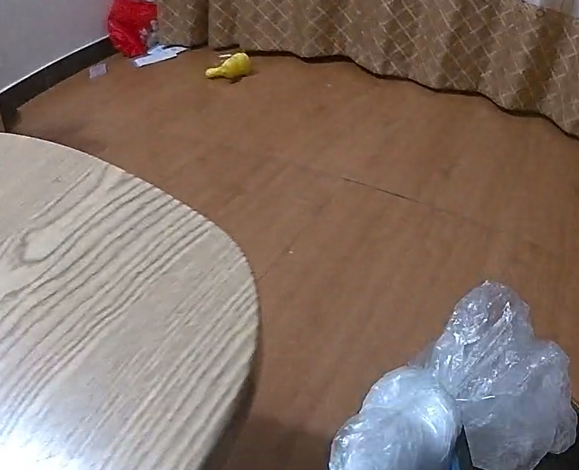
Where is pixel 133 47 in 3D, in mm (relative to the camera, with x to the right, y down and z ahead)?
(-786, -913, 1961)

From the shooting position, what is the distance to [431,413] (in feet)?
0.320

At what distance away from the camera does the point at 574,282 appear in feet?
2.582

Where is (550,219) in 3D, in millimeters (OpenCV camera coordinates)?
(614, -58, 953)

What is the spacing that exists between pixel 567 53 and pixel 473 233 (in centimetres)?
85.6

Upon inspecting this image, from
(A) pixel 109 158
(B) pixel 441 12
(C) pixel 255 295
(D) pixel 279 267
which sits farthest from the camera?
(B) pixel 441 12

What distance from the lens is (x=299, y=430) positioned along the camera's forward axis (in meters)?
0.584

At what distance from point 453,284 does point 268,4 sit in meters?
1.429

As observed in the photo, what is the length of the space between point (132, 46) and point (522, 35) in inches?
65.70

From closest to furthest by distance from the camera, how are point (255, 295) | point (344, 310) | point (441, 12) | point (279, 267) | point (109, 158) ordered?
point (255, 295), point (344, 310), point (279, 267), point (109, 158), point (441, 12)

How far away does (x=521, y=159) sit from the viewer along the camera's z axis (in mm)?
1166

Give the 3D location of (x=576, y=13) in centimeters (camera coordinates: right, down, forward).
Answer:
(84.2, -78.2, 112.9)

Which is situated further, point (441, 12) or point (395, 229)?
point (441, 12)

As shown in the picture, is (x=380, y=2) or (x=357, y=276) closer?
(x=357, y=276)

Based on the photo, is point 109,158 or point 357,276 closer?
point 357,276

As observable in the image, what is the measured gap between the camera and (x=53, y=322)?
0.577ft

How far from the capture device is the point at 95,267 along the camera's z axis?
0.655 feet

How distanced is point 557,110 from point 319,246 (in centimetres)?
106.1

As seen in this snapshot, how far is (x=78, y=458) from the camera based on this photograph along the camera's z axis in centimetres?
12.9

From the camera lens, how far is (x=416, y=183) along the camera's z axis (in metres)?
1.048

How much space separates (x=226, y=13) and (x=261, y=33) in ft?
0.684

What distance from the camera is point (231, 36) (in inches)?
73.54

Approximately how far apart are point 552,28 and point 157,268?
4.931ft
